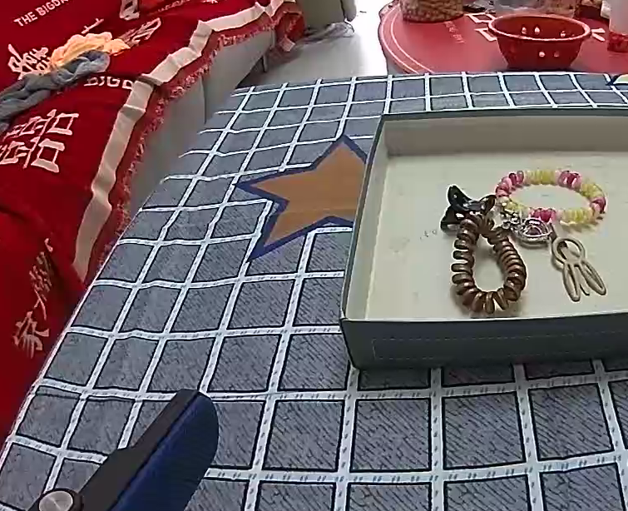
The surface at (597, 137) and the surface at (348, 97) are 25.8 cm apart.
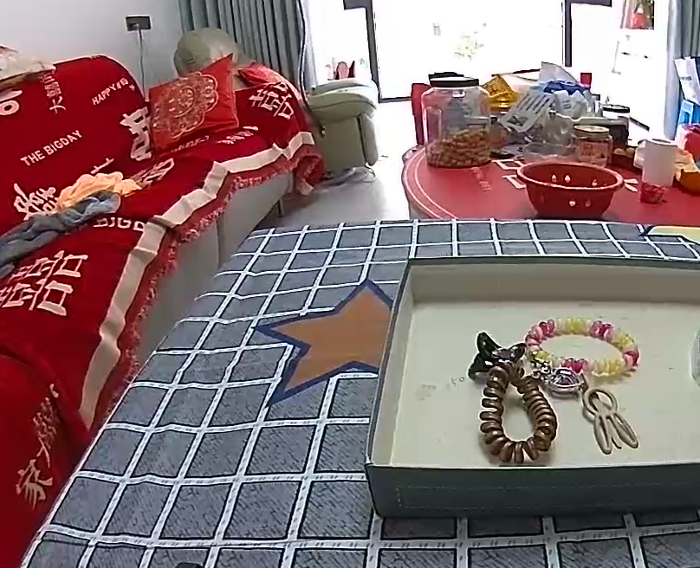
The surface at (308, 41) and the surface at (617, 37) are 274.0 cm apart.
